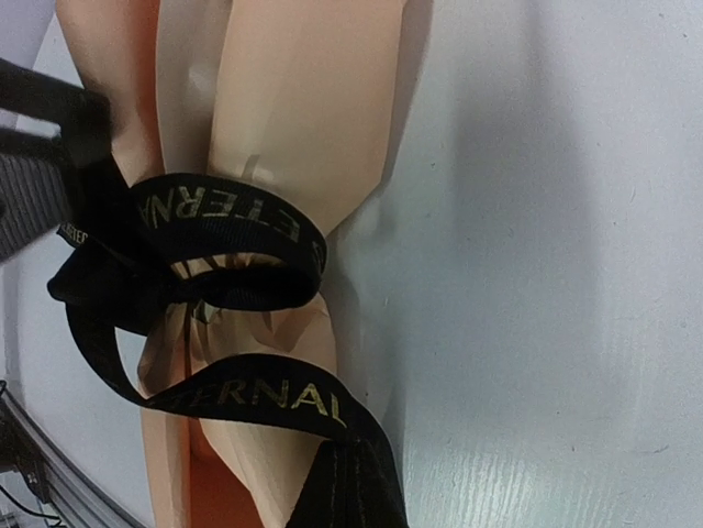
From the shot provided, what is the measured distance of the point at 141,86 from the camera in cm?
8.8

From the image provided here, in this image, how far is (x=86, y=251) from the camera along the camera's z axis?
0.329ft

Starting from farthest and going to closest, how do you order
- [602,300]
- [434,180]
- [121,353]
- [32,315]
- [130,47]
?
[32,315]
[121,353]
[434,180]
[602,300]
[130,47]

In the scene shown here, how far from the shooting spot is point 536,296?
12.0cm

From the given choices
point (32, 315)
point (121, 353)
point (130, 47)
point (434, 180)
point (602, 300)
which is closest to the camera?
point (130, 47)

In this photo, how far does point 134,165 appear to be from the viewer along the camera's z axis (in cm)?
9.4

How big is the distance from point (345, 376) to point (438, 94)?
120 millimetres

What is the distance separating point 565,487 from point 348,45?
169mm

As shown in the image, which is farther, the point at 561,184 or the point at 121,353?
the point at 121,353

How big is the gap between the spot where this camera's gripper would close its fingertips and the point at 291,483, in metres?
0.024

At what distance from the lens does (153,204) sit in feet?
0.297

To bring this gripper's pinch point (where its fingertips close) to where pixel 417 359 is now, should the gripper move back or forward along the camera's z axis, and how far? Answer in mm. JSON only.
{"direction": "forward", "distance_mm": 43}

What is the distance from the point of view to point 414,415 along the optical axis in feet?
0.447

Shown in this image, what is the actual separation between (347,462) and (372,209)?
0.096 meters

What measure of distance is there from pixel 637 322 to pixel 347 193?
0.111 meters

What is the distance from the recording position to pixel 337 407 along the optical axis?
93 mm

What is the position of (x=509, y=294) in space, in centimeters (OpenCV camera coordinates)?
(5.8, 1.0, 12.4)

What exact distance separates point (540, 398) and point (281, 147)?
119mm

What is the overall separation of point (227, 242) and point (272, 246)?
11 millimetres

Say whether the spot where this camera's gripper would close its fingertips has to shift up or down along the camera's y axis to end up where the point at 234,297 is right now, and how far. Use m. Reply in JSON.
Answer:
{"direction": "up", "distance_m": 0.042}

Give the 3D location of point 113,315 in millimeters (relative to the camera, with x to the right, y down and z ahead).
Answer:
(-73, 16, 105)

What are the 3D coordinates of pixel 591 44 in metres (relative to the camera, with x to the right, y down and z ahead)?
(0.099, -0.088, 0.111)

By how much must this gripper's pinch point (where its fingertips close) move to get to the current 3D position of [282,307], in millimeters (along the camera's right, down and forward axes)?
(-19, -39, 11)

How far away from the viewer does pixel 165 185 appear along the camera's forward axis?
90 millimetres

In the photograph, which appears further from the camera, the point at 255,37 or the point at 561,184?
the point at 561,184

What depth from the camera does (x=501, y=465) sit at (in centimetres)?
12.0
